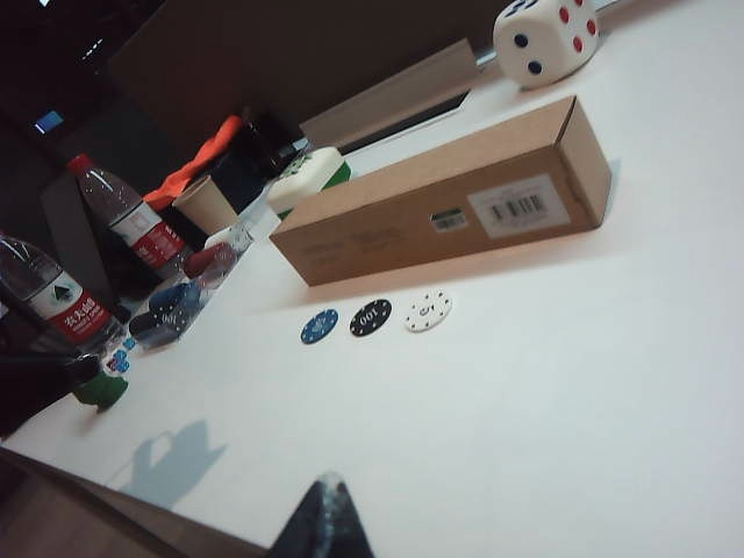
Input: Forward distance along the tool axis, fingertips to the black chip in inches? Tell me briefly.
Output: Approximately 10.8 inches.
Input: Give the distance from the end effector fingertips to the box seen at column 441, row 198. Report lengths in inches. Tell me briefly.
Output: Around 12.0 inches, I'd say.
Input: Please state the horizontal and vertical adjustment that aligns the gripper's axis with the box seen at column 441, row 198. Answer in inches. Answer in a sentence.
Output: Go 1.9 inches right and 2.7 inches down.
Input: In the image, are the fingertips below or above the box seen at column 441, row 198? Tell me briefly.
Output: The fingertips appear below the box seen at column 441, row 198 in the image.
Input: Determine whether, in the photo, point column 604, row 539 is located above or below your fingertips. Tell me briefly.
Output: In the photo, point column 604, row 539 is below the fingertips.
